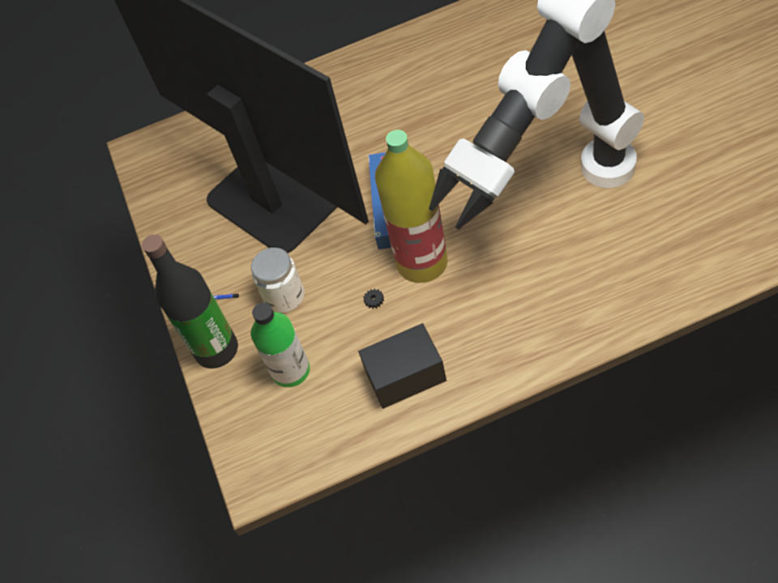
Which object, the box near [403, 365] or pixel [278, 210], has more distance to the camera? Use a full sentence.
Measured from the camera, the farther of the box near [403, 365] and pixel [278, 210] is pixel [278, 210].

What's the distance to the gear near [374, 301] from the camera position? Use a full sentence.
Along the camera's viewing axis, the gear near [374, 301] is 5.2 ft out.

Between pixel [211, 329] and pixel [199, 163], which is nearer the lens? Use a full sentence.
In the comparison between pixel [199, 163] and pixel [211, 329], the closer to the camera is pixel [211, 329].

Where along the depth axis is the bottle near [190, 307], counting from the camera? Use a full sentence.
Relative to the camera, the bottle near [190, 307] sits at a depth of 4.6 ft.

